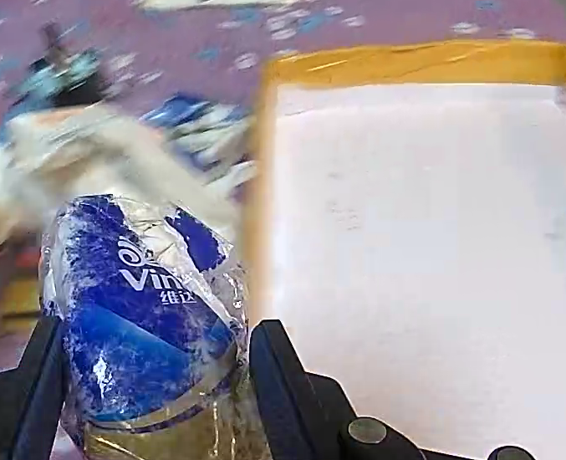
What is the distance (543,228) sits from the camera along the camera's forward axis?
0.838 ft

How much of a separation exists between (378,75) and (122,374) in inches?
11.05

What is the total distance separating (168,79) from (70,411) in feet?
1.109

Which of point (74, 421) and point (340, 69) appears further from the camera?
point (340, 69)

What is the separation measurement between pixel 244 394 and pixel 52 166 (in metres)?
0.141

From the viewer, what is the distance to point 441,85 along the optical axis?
1.078 feet

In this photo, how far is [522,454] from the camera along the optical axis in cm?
7.9

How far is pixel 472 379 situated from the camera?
20.3 cm

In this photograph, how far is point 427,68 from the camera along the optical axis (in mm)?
323

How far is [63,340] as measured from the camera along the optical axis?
0.355 feet

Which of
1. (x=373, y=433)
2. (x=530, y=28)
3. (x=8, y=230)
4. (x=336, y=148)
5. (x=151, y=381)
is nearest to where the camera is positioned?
(x=373, y=433)

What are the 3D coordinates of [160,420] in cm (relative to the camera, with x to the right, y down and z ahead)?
(-2.5, 4.2, 10.5)

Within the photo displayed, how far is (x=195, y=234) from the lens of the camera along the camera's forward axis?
0.145 meters

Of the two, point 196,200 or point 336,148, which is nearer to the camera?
point 196,200

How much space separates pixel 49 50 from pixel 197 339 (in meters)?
0.284

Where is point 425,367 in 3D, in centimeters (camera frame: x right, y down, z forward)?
(6.3, 5.8, 21.0)

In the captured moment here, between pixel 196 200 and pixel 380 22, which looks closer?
pixel 196 200

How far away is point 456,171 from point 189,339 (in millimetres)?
225

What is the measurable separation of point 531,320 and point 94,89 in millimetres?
295

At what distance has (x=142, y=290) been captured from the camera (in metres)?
0.119

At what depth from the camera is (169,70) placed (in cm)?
40.7

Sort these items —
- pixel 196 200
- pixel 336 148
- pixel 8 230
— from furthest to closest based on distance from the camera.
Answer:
pixel 336 148, pixel 8 230, pixel 196 200

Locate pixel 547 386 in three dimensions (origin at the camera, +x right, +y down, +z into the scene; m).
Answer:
(0.118, 0.067, 0.195)
